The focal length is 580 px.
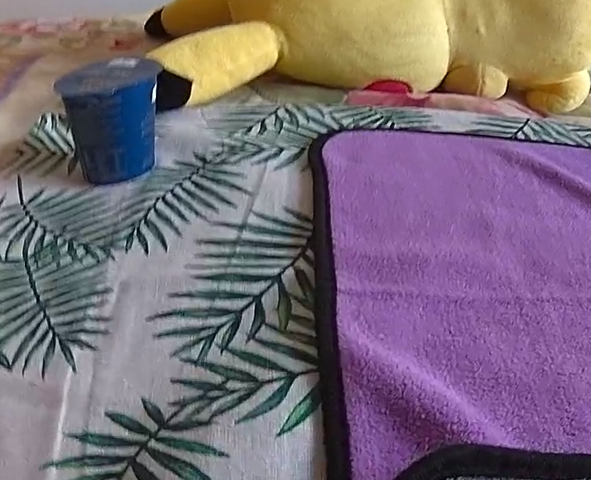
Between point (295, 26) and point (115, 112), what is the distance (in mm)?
213

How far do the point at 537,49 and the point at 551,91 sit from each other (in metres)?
0.054

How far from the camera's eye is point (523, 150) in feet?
1.215

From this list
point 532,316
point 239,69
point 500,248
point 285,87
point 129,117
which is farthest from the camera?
point 285,87

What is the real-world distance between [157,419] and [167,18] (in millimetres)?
551

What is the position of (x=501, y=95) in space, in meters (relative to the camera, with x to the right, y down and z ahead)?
(0.192, -0.147, 0.528)

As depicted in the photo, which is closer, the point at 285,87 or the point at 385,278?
the point at 385,278

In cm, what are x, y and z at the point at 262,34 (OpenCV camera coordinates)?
(-3.3, -17.3, 46.3)

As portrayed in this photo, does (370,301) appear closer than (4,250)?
Yes

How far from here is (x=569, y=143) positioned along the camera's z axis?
40.6 centimetres

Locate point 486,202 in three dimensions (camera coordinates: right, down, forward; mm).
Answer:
(106, -24, 314)

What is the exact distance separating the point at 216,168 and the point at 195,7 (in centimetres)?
35.0

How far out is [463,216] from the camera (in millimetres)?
299

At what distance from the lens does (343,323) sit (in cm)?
22.2

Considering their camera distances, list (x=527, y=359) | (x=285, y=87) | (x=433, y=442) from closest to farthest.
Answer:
1. (x=433, y=442)
2. (x=527, y=359)
3. (x=285, y=87)

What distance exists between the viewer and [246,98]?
475 millimetres

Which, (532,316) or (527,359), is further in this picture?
(532,316)

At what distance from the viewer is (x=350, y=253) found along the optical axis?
0.266 metres

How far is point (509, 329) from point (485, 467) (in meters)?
0.091

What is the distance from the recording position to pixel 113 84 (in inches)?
12.20

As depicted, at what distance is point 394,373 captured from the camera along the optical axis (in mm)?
197

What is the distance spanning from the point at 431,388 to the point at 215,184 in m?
0.188

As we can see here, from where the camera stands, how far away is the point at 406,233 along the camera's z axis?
11.10 inches
